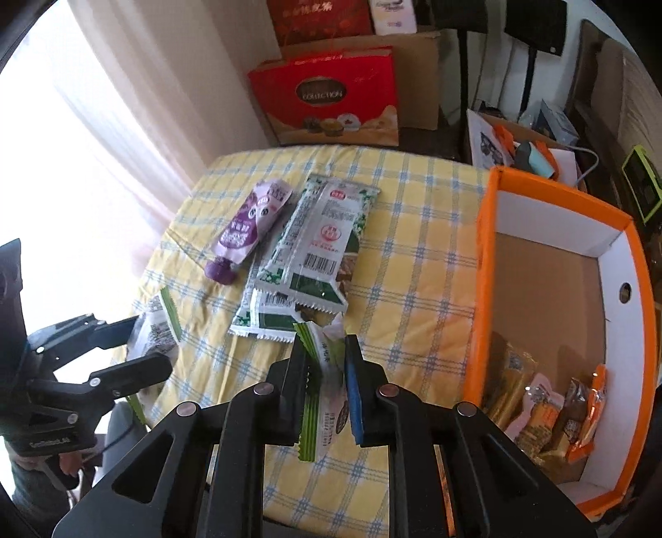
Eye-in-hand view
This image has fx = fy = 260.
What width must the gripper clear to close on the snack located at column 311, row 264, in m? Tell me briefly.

The real width of the snack located at column 311, row 264 is roughly 0.07 m.

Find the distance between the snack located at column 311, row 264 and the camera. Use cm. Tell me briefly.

Measured from the camera, the snack located at column 311, row 264 is 20 cm away.

